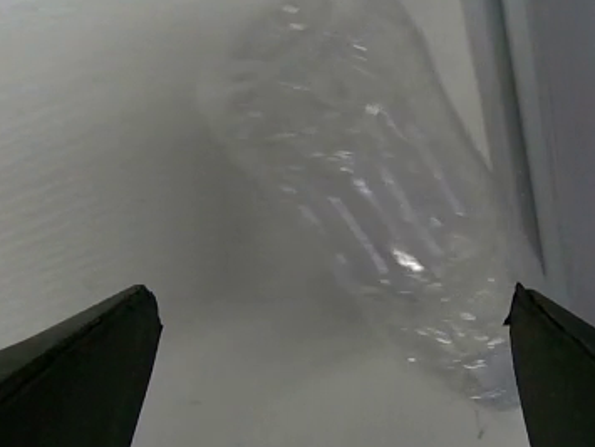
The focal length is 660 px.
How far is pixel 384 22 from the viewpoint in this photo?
0.774 ft

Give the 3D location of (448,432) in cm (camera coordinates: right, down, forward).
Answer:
(7.5, 10.4, 31.9)

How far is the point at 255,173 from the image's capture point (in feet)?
0.800

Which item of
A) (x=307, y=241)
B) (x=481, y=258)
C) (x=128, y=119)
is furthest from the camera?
(x=481, y=258)

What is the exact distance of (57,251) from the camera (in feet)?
0.775

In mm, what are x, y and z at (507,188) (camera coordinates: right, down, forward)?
(91, -15, 277)

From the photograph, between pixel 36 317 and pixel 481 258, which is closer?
pixel 36 317

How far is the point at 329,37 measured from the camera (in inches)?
9.14

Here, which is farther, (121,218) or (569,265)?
(569,265)

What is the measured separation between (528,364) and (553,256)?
193 millimetres

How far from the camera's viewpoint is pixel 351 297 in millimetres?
274

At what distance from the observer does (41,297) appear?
24.1 centimetres

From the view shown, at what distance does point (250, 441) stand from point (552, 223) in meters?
0.168

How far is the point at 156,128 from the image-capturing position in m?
0.230

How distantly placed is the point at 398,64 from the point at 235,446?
0.174m

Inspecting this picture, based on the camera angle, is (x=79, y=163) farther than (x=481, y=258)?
No

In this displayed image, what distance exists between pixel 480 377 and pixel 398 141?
13.2 centimetres

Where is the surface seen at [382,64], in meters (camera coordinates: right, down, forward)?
(0.032, -0.059, 0.241)

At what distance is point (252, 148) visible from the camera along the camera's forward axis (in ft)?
0.789

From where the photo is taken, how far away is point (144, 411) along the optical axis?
0.268 metres

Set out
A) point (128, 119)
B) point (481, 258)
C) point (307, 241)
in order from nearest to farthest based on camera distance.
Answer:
point (128, 119) < point (307, 241) < point (481, 258)

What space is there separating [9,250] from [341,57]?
13.3cm
